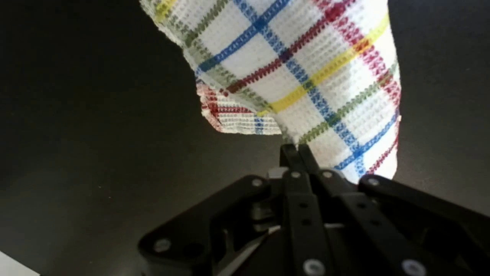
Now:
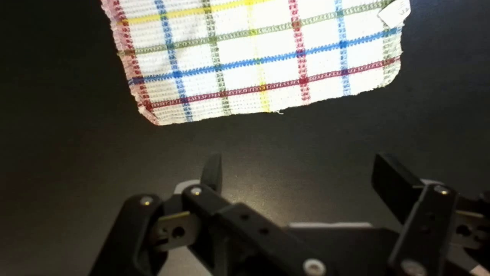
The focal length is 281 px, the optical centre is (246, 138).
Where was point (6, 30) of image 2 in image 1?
[100, 47]
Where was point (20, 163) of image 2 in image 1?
[143, 184]
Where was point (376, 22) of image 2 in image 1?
out of view
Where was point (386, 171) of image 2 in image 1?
on the gripper
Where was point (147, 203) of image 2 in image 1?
on the gripper
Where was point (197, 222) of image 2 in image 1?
on the gripper
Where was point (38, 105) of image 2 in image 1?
[149, 123]
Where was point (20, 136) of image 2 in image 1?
[138, 158]
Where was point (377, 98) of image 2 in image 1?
out of view
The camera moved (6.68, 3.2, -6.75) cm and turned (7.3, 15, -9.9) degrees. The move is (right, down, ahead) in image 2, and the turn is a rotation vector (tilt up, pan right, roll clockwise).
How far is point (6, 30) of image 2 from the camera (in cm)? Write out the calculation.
Match in image 1: (100, 47)
Lens distortion: small
Without the rotation = (100, 47) rotated by (-7.3, -15, 9.9) degrees = (18, 39)
Parallax in x = 18 − 6 = 12 px
Pixels from centre = 18 − 246 = -228 px
Depth = (focal length × move right − pixels from centre × move ahead) ÷ parallax = (281 × 6.68 − (-228) × (-6.75)) ÷ 12 = (1877.08 − 1539) ÷ 12 = 338.08 ÷ 12 = 28.2 cm
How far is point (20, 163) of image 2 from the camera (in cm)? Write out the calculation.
Match in image 1: (143, 184)
Lens distortion: small
Without the rotation = (143, 184) rotated by (-7.3, -15, 9.9) degrees = (32, 203)
Parallax in y = 203 − 163 = 40 px
Pixels from centre = 203 − 138 = 65 px
Depth = (focal length × move down − pixels from centre × move ahead) ÷ parallax = (281 × 3.2 − 65 × (-6.75)) ÷ 40 = (899.2 − (-438.75)) ÷ 40 = 1337.95 ÷ 40 = 33.4 cm
